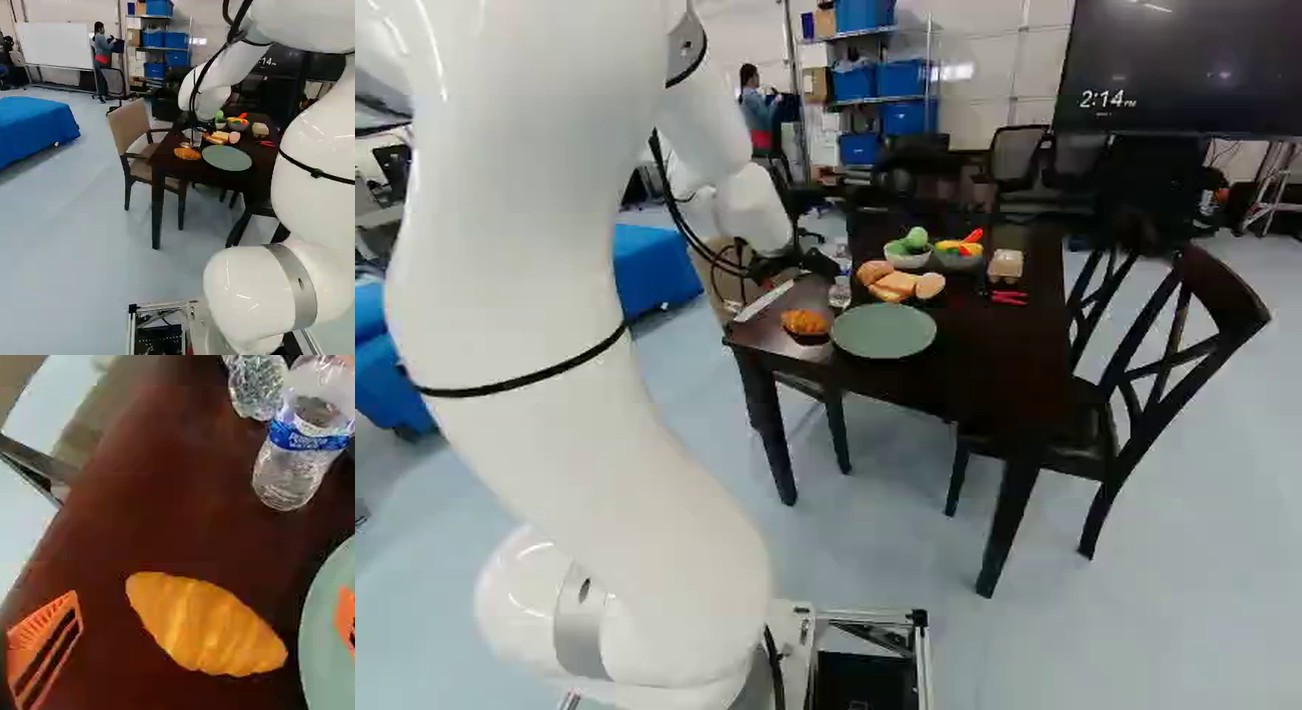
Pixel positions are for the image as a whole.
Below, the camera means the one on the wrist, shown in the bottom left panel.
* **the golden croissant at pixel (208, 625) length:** 0.130 metres
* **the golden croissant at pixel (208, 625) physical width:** 0.067 metres
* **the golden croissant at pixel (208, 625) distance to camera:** 0.250 metres
